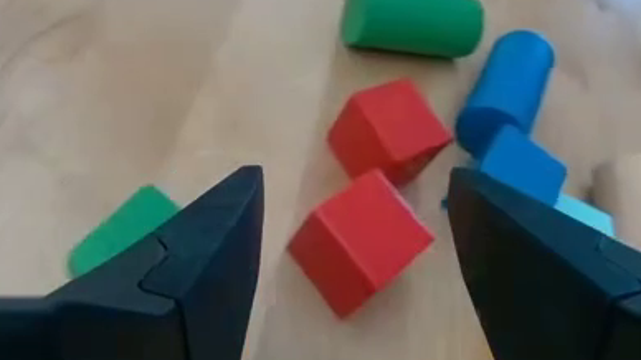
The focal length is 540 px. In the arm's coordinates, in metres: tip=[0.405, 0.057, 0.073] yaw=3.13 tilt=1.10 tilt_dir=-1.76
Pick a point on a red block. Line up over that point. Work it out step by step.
Red block: at (362, 235)
Spot straight below the gripper: (262, 323)
Error right in the picture ≈ 0.022 m
Error up in the picture ≈ 0.018 m
Picture right, in the arm's axes = (cos(yaw), sin(yaw)) = (cos(3.13), sin(3.13)) = (-1.000, 0.012)
Picture up, in the arm's axes = (-sin(yaw), cos(yaw)) = (-0.012, -1.000)
Move = error right * picture right + error up * picture up = 0.022 * (-1.000, 0.012) + 0.018 * (-0.012, -1.000) = (-0.022, -0.018) m
Goal = tip + move = (0.405, 0.057) + (-0.022, -0.018) = (0.383, 0.039) m
Length of the move = sqrt((-0.022)^2 + (-0.018)^2) = 0.028 m
Lined up to begin with (within 0.02 m)? 0.028 >= 0.02, so no
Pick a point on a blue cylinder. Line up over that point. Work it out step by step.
Blue cylinder: at (503, 103)
Spot straight below the gripper: (262, 323)
Error right in the picture ≈ 0.087 m
Error up in the picture ≈ 0.086 m
Picture right, in the arm's axes = (cos(yaw), sin(yaw)) = (cos(3.13), sin(3.13)) = (-1.000, 0.012)
Picture up, in the arm's axes = (-sin(yaw), cos(yaw)) = (-0.012, -1.000)
Move = error right * picture right + error up * picture up = 0.087 * (-1.000, 0.012) + 0.086 * (-0.012, -1.000) = (-0.088, -0.085) m
Goal = tip + move = (0.405, 0.057) + (-0.088, -0.085) = (0.317, -0.028) m
Length of the move = sqrt((-0.088)^2 + (-0.085)^2) = 0.122 m
Lined up to begin with (within 0.02 m)? 0.122 >= 0.02, so no
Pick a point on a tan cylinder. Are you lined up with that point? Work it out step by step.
Tan cylinder: at (630, 194)
Spot straight below the gripper: (262, 323)
Error right in the picture ≈ 0.144 m
Error up in the picture ≈ 0.058 m
Picture right, in the arm's axes = (cos(yaw), sin(yaw)) = (cos(3.13), sin(3.13)) = (-1.000, 0.012)
Picture up, in the arm's axes = (-sin(yaw), cos(yaw)) = (-0.012, -1.000)
Move = error right * picture right + error up * picture up = 0.144 * (-1.000, 0.012) + 0.058 * (-0.012, -1.000) = (-0.145, -0.056) m
Goal = tip + move = (0.405, 0.057) + (-0.145, -0.056) = (0.260, 0.001) m
Length of the move = sqrt((-0.145)^2 + (-0.056)^2) = 0.155 m
Lined up (within 0.02 m)? 0.155 >= 0.02, so no
